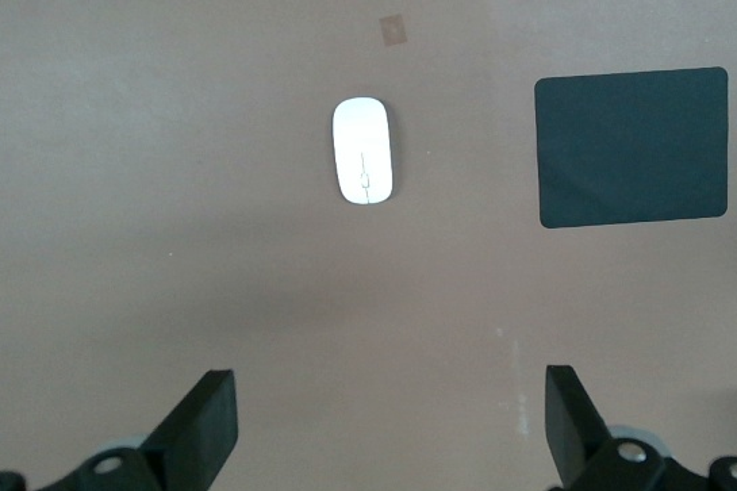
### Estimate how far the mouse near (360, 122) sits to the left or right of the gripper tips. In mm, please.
60 mm to the left, roughly.

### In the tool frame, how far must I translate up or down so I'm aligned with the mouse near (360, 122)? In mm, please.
Go 87 mm up.

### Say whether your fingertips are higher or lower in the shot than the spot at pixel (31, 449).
In the shot, the fingertips appear higher than the spot at pixel (31, 449).

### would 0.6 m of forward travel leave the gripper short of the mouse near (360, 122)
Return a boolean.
false

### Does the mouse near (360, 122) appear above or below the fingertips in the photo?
In the photo, the mouse near (360, 122) is above the fingertips.

